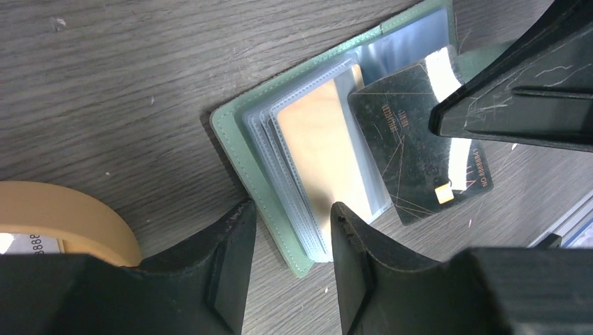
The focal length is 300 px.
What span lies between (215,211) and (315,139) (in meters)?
0.058

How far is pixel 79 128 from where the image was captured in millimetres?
107

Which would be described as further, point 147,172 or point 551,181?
point 551,181

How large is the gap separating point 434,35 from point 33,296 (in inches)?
7.89

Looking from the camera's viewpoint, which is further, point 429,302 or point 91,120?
point 91,120

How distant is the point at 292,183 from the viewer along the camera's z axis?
0.453ft

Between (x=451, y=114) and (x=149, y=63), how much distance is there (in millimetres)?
132

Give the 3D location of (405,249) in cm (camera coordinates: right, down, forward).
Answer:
(3.1, 2.2, 8.4)

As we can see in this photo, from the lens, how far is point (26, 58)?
9.5 cm

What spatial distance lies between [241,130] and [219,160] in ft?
0.059

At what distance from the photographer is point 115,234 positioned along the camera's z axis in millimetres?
100

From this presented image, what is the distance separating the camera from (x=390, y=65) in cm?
16.1

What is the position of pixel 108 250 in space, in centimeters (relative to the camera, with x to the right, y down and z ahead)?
(-5.6, 2.4, 8.9)

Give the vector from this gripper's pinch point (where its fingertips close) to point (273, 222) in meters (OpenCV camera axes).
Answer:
(-0.009, 0.008, 0.000)

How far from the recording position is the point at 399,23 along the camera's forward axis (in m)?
0.164

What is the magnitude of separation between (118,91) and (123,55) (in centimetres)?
1.3

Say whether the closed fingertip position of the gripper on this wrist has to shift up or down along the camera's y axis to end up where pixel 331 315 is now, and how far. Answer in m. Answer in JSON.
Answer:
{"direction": "down", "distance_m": 0.084}

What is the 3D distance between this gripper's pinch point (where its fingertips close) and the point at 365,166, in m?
0.045

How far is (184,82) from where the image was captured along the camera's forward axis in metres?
0.120

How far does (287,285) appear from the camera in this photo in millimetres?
180

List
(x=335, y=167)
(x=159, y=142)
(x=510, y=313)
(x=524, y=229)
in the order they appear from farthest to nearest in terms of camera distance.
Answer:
1. (x=524, y=229)
2. (x=335, y=167)
3. (x=159, y=142)
4. (x=510, y=313)

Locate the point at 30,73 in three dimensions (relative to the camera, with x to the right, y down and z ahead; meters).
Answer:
(-0.086, -0.031, 0.096)

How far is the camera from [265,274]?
16.8 cm

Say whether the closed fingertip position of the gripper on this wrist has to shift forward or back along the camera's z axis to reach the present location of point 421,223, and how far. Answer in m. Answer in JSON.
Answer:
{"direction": "forward", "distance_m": 0.083}

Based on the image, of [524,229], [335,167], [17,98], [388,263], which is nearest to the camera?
[388,263]

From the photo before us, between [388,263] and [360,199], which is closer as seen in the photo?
[388,263]
